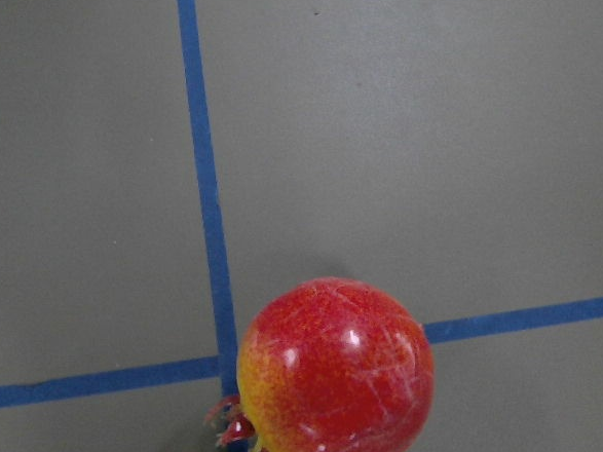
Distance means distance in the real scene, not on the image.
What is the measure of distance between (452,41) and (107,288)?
0.232m

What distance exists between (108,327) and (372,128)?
0.171 m

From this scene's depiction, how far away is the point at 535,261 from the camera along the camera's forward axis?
0.247 meters

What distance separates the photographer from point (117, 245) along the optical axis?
9.57 inches

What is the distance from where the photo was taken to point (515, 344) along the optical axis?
23.9 cm

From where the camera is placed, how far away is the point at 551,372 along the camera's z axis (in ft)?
0.777

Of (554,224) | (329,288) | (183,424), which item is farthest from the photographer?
(554,224)

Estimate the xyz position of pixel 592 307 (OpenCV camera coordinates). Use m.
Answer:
(0.149, 0.042, 0.244)

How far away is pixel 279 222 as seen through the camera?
24.8 cm

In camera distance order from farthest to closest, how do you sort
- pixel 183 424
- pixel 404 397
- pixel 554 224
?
1. pixel 554 224
2. pixel 183 424
3. pixel 404 397

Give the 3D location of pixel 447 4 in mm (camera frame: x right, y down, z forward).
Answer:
(85, -129, 276)

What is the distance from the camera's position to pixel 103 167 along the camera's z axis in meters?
0.251

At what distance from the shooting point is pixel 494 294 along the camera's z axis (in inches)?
9.58

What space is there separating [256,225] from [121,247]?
0.070m

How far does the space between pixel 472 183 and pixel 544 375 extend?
0.103m

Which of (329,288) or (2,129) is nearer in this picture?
(329,288)

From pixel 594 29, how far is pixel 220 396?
0.955ft

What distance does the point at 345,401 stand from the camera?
0.161 metres

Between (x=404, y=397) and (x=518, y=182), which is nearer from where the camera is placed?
(x=404, y=397)

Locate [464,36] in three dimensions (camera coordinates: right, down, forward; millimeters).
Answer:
(94, -109, 272)

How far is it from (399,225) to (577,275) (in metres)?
0.096

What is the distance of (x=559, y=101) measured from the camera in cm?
26.6

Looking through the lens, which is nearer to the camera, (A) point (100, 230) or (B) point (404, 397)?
(B) point (404, 397)
